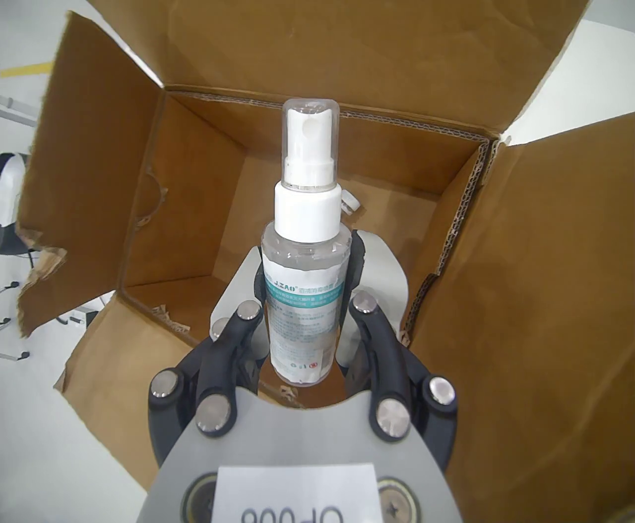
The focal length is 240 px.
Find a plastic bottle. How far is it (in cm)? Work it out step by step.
Location: (305, 244)
Endpoints: (262, 237), (350, 246)
Size in pixels = sqrt((350 - 262)**2 + (246 - 237)**2) = 88 px
Actual size ~ 3.7 cm
Depth = focal length * actual size / size in pixels = 240 * 3.7 / 88 = 10.1 cm
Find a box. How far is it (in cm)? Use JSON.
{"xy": [512, 245], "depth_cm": 10.5}
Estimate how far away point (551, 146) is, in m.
0.100
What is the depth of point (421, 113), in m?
0.148
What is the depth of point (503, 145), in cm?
13.6
